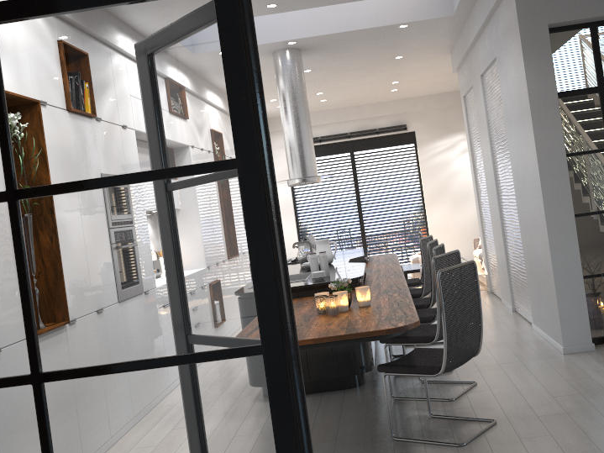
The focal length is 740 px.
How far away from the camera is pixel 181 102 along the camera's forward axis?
6.76 ft

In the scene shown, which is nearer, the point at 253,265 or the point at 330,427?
the point at 253,265

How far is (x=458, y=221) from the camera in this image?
14.3 m

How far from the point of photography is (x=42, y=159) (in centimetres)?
210

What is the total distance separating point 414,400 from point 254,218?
12.1 ft

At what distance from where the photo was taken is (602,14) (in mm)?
5922

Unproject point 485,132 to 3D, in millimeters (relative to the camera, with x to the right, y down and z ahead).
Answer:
(2129, -1094, 8538)

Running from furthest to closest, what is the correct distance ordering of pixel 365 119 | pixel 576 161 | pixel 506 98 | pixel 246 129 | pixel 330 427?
pixel 365 119
pixel 506 98
pixel 576 161
pixel 330 427
pixel 246 129

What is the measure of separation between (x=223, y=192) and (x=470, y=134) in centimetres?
843

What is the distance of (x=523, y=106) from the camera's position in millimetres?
6242

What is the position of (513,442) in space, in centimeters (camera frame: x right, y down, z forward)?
(120, 122, 420)

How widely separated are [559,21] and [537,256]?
205 centimetres

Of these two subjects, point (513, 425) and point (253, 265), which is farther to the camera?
point (513, 425)

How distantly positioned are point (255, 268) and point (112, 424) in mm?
591

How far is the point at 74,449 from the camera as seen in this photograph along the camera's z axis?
2.12m

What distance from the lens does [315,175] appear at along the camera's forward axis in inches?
343

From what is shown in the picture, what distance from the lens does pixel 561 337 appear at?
607 cm

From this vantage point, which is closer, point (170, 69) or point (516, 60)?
point (170, 69)

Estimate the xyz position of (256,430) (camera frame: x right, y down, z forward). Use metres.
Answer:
(-0.12, 0.56, 2.07)

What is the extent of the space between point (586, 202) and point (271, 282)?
4.84 metres

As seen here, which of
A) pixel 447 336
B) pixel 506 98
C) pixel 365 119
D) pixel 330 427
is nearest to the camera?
pixel 447 336

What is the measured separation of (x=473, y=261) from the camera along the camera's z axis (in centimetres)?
454

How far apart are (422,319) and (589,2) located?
9.62 feet
